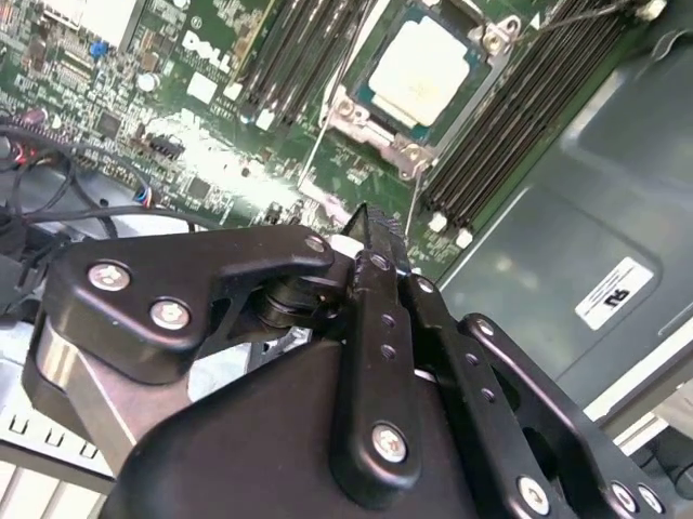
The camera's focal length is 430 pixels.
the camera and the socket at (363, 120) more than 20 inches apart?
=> no
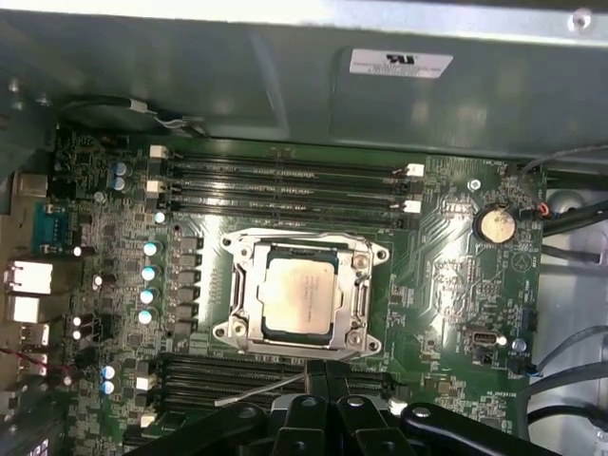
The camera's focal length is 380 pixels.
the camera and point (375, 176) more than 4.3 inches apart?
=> yes
